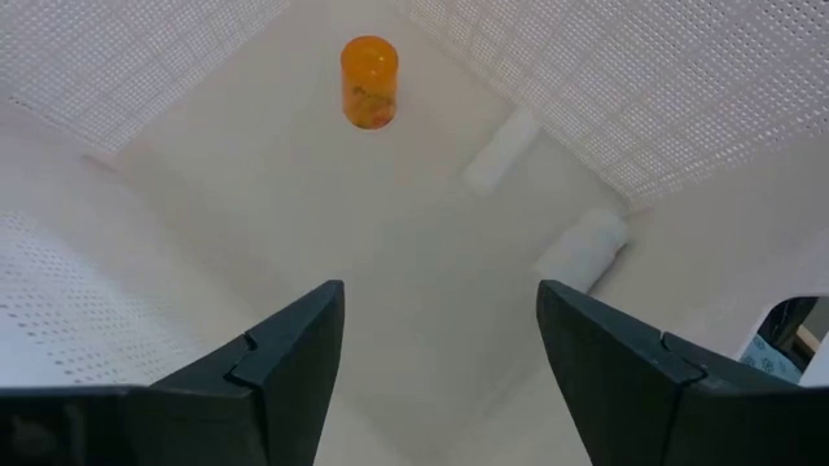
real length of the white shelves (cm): Not found.
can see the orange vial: Yep.
